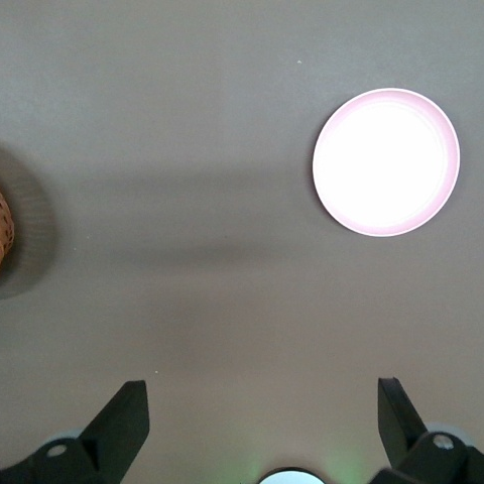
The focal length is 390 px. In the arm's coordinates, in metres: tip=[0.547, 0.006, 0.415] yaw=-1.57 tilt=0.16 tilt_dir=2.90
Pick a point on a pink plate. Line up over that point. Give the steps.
Pink plate: at (385, 162)
Where the gripper would land: (289, 207)
Offset right in the image ~ 0.132 m
Offset up in the image ~ 0.063 m
Image right, in the arm's axes = (cos(yaw), sin(yaw)) = (cos(-1.57), sin(-1.57)) = (0.001, -1.000)
Image up, in the arm's axes = (-sin(yaw), cos(yaw)) = (1.000, 0.001)
Move = offset right * image right + offset up * image up = 0.132 * (0.001, -1.000) + 0.063 * (1.000, 0.001) = (0.063, -0.132) m
Target = tip + move = (0.547, 0.006) + (0.063, -0.132) = (0.610, -0.126) m
Length of the move = sqrt(0.063**2 + (-0.132)**2) = 0.146 m
Already lined up (within 0.02 m)? 0.146 >= 0.02, so no
